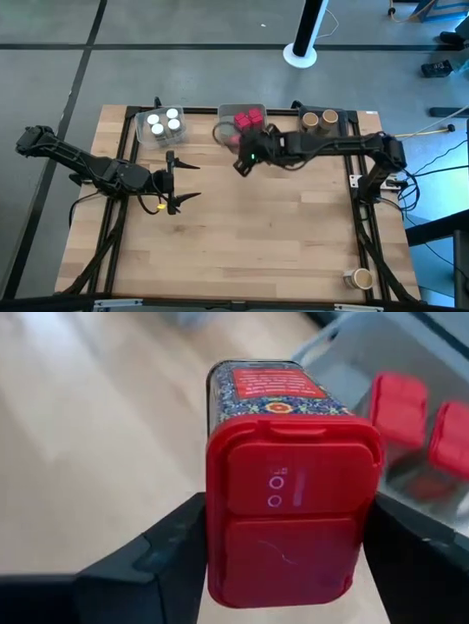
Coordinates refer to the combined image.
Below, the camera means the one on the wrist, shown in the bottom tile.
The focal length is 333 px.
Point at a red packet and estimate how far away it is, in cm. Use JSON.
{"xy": [288, 511], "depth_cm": 8.9}
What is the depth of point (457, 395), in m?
0.307
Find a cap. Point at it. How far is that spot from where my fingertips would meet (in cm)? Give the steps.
Where the fingertips would meet: at (283, 512), depth ≈ 10.9 cm
Cap: at (219, 501), depth ≈ 8.6 cm
Forward = object depth - fingertip depth = 8.6 - 10.9 = -2.3 cm
Right of the fingertips ≈ -1.9 cm
Down from the fingertips ≈ -0.7 cm
Total distance = sqrt(forward^2 + right^2 + down^2) = sqrt((-2.3)^2 + (-1.9)^2 + (-0.7)^2) = 3.1 cm
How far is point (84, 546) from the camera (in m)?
0.283
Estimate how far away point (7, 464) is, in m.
0.300
